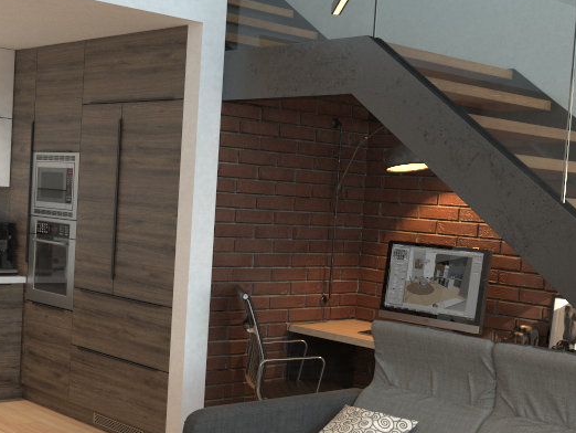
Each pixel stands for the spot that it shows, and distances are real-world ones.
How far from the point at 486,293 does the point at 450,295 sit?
0.22 m

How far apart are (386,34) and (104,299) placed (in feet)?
8.01

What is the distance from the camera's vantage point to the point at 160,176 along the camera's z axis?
5504 millimetres

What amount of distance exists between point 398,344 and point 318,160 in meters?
1.93

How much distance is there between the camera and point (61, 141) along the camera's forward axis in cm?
630

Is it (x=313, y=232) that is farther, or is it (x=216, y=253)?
(x=313, y=232)

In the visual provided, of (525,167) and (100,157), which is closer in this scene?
(525,167)

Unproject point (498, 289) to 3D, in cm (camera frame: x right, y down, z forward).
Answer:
(117, 41, 547)

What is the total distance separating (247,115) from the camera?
18.1 feet

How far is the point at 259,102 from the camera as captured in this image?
5.57m

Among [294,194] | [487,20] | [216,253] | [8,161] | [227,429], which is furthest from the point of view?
[8,161]

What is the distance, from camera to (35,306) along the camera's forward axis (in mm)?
6490

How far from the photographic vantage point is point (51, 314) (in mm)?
6341

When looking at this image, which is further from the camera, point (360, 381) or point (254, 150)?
point (360, 381)

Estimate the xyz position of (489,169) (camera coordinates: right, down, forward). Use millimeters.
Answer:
(832, -192, 4100)

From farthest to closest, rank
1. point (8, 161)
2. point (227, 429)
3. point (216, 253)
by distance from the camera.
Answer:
point (8, 161)
point (216, 253)
point (227, 429)

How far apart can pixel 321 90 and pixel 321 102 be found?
1092 millimetres

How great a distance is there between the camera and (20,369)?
663cm

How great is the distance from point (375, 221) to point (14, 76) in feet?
8.90

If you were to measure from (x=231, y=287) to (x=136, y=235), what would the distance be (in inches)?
25.6

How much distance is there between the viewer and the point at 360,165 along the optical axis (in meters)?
6.18

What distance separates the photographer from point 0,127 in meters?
6.72

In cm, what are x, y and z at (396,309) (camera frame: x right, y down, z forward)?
(64, 55, 575)
